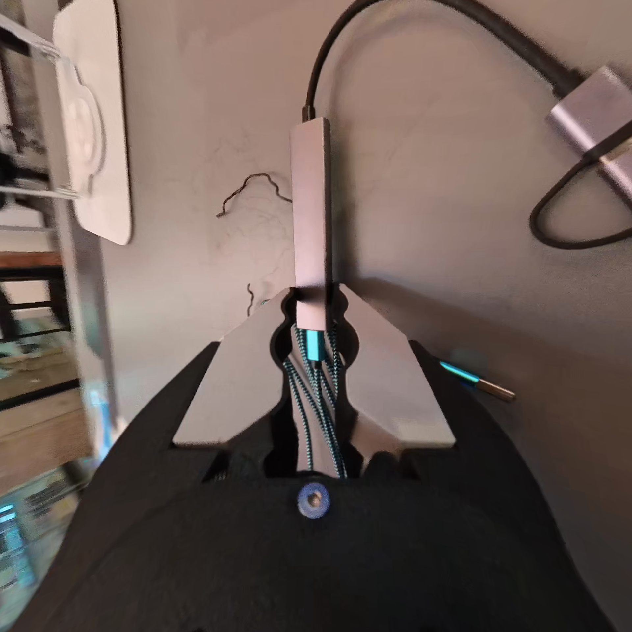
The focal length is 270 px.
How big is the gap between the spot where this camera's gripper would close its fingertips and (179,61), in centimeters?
20.7

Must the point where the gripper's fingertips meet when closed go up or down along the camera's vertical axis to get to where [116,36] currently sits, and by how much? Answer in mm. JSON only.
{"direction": "up", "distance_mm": 232}

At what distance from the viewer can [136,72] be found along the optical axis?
9.21 inches

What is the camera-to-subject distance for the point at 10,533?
3.666 meters

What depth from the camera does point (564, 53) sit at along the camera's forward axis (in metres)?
0.088

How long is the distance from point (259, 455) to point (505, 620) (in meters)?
0.052

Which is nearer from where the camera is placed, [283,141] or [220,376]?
[220,376]

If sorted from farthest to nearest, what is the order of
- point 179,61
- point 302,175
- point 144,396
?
point 144,396 → point 179,61 → point 302,175

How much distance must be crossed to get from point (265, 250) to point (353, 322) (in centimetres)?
10.7

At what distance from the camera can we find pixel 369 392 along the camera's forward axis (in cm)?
7.5

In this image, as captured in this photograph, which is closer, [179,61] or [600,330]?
[600,330]

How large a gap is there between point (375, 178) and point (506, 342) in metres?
0.097

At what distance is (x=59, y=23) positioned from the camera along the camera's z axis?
0.292 m

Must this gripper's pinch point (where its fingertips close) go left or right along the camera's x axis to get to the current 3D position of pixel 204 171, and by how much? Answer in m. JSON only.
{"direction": "left", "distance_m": 0.087}

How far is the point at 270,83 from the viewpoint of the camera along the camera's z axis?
0.514 feet

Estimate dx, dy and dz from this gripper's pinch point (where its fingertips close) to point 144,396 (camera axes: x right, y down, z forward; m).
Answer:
(-0.238, 0.127, 0.215)

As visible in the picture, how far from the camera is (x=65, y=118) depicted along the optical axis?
0.336 meters

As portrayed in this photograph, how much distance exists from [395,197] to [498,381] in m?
0.097

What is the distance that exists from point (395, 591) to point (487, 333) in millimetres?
106

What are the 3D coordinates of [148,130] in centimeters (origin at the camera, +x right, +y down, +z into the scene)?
(-15.1, -16.8, 24.0)

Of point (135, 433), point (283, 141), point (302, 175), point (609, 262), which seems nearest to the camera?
point (135, 433)

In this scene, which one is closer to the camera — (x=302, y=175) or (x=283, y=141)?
(x=302, y=175)

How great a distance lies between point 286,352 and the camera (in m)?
0.107

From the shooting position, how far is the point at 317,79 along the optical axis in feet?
0.425

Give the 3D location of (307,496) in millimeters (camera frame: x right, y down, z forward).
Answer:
(-2, 35, 51)

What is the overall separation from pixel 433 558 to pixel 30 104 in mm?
4296

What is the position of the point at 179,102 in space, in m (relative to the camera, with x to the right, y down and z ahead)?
(-0.107, -0.167, 0.207)
